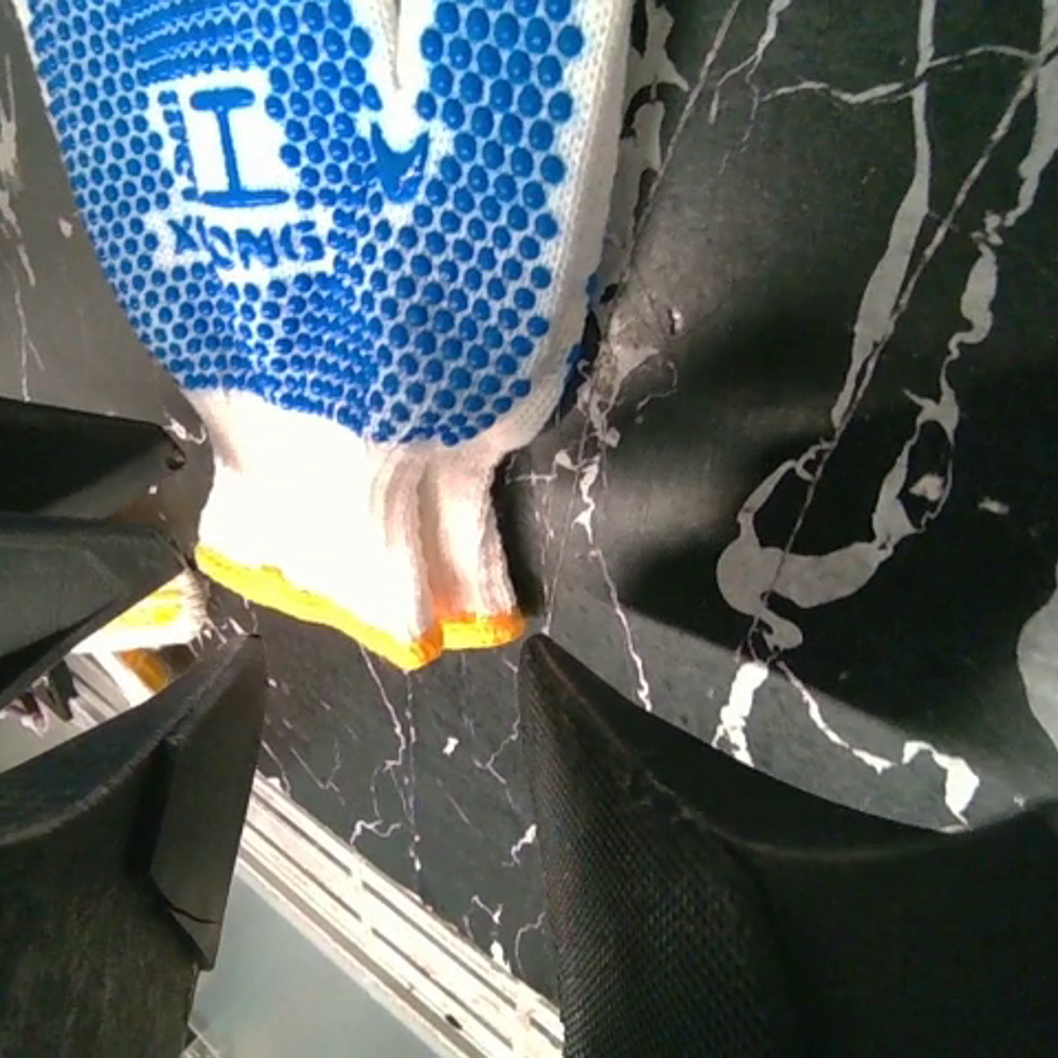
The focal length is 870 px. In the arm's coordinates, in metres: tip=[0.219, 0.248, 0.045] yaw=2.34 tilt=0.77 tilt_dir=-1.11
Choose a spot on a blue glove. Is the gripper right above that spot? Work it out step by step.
Blue glove: pixel (344, 199)
Spot straight below the gripper: (469, 594)
Offset right in the image ≈ -0.024 m
Offset up in the image ≈ 0.068 m
Image right, in the arm's axes = (cos(yaw), sin(yaw)) = (cos(2.34), sin(2.34)) = (-0.696, 0.718)
Image up, in the arm's axes = (-sin(yaw), cos(yaw)) = (-0.718, -0.696)
Move = offset right * image right + offset up * image up = -0.024 * (-0.696, 0.718) + 0.068 * (-0.718, -0.696) = (-0.032, -0.065) m
New position = tip + move = (0.219, 0.248) + (-0.032, -0.065) = (0.187, 0.183) m
Length of the move = sqrt((-0.032)^2 + (-0.065)^2) = 0.072 m
Lined up (within 0.02 m)? 0.072 >= 0.02, so no
